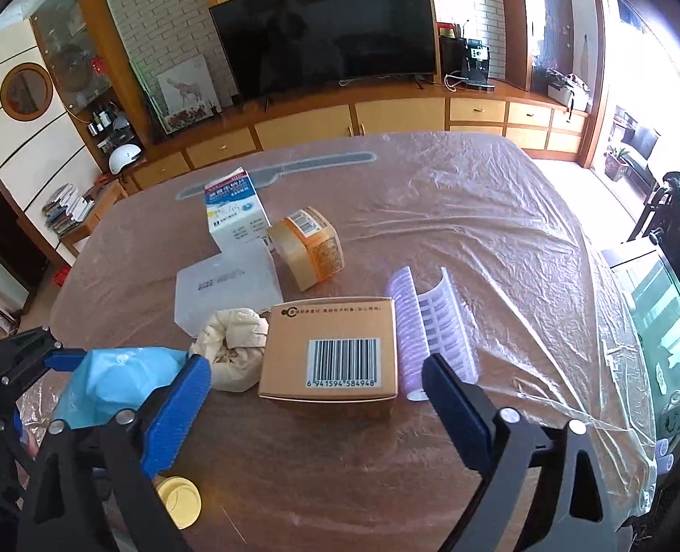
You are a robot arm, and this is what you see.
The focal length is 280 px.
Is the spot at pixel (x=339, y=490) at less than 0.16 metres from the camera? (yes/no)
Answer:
yes
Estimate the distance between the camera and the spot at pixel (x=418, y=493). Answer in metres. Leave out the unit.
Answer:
0.107
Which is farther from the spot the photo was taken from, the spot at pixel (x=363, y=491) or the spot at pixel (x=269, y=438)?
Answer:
spot at pixel (x=269, y=438)
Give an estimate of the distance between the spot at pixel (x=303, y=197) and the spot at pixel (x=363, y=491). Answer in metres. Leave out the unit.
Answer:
0.245
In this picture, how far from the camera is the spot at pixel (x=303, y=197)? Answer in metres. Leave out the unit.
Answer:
0.262
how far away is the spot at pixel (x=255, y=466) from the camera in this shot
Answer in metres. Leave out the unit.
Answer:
0.125
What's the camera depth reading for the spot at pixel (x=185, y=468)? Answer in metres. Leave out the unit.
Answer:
0.123
